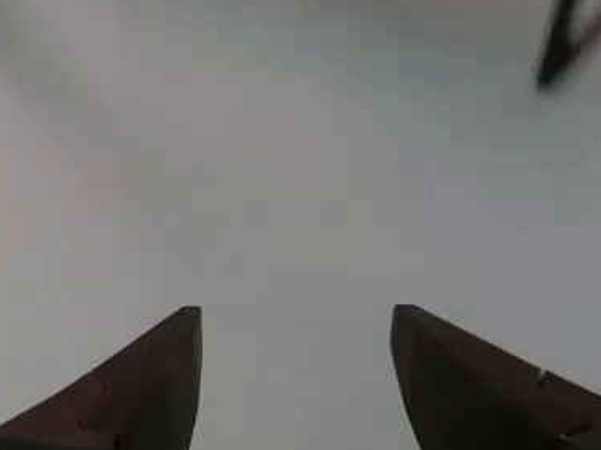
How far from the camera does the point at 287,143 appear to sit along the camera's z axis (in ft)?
1.119

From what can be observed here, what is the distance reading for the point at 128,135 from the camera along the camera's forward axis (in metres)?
0.378

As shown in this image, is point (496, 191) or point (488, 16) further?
point (488, 16)

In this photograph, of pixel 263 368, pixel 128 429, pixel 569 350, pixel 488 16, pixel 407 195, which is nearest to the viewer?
pixel 128 429

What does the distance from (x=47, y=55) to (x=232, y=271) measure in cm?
29.6

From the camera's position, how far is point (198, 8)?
43.3 cm

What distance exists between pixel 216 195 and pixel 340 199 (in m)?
0.080

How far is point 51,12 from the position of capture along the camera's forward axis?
48.0 cm

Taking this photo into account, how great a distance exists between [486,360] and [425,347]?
0.041ft

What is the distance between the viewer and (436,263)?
0.916 feet

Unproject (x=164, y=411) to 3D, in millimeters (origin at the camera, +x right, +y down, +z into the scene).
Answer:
(-20, 27, 73)

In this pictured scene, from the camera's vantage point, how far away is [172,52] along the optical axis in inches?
16.23

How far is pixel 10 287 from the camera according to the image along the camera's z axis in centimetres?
33.3

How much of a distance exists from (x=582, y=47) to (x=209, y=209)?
241mm

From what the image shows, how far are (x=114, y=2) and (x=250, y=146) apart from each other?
0.772 ft

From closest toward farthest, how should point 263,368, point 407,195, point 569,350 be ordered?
point 569,350 → point 263,368 → point 407,195

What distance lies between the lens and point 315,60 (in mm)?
373

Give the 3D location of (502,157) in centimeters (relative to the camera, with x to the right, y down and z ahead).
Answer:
(11.0, -3.7, 30.1)

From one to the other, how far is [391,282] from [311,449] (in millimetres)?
92

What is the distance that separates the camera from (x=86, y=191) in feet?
1.182

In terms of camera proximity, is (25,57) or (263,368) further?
(25,57)

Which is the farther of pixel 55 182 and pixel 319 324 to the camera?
pixel 55 182

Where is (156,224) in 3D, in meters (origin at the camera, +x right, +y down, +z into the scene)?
(-0.094, 0.000, 0.333)
